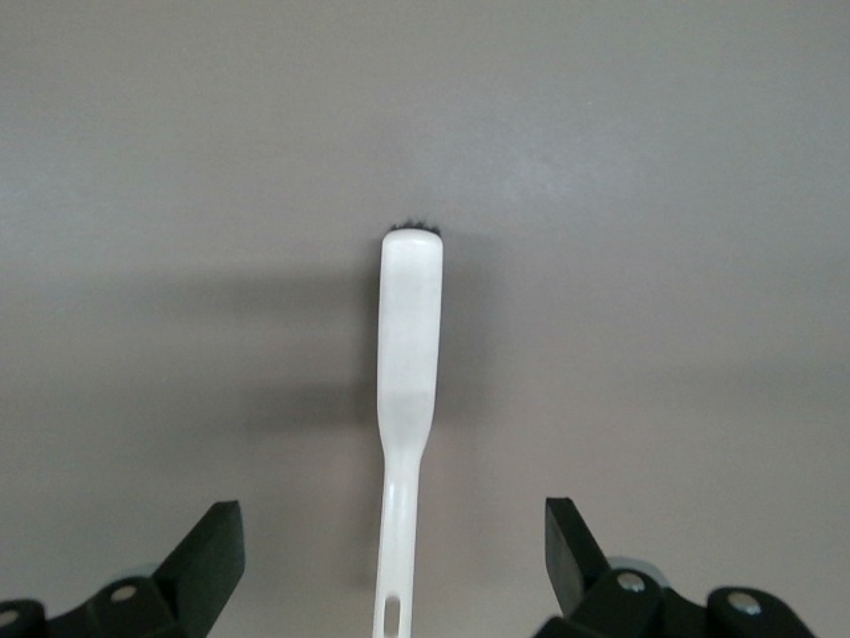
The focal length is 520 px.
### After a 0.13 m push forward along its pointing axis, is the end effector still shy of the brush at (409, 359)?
yep

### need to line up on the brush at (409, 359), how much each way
right by 0.001 m, up by 0.017 m

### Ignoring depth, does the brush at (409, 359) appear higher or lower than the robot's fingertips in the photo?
higher

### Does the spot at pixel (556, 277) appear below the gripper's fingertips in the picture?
nope

